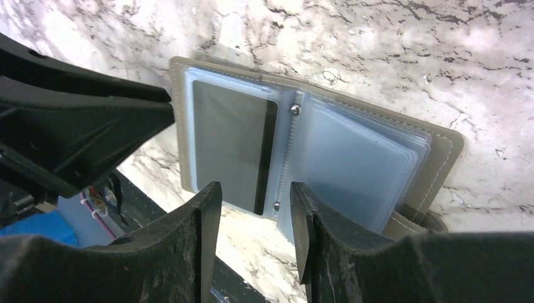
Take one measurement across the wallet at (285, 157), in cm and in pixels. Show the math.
Actual span: about 15.2 cm
Opposite edges: (178, 134), (437, 191)
Span in pixels = sqrt((437 - 178)^2 + (191 - 134)^2) = 265 px
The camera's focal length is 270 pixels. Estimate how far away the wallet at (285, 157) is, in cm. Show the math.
Depth = focal length * actual span / span in pixels = 270 * 15.2 / 265 = 15.5 cm
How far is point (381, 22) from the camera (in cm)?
11.3
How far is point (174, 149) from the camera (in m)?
0.248
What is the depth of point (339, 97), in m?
0.136
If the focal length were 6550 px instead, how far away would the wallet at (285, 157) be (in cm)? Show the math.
Depth = focal length * actual span / span in pixels = 6550 * 15.2 / 265 = 375.7 cm
